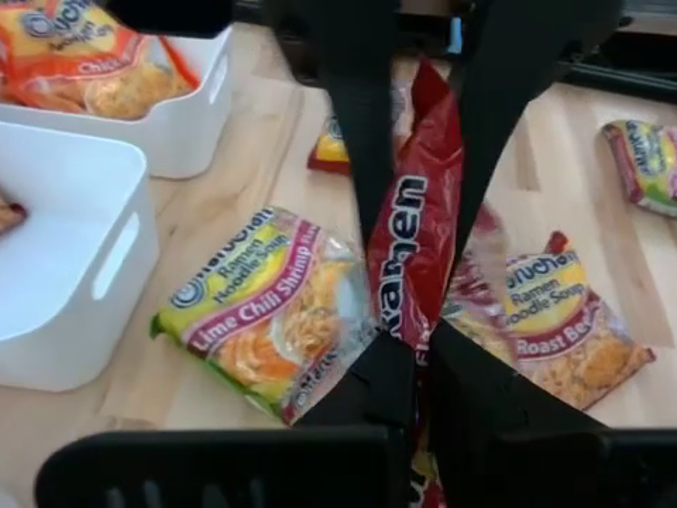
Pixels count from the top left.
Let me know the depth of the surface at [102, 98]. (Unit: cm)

about 38.1 cm

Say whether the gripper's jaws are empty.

No, the gripper's jaws are holding a red packet.

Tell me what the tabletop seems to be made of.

The tabletop seems to be made of light-coloured wood.

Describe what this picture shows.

A black gripper holds a red ramen packet above a wooden table where more ramen noodle packets are scattered, with two white bins on the left.

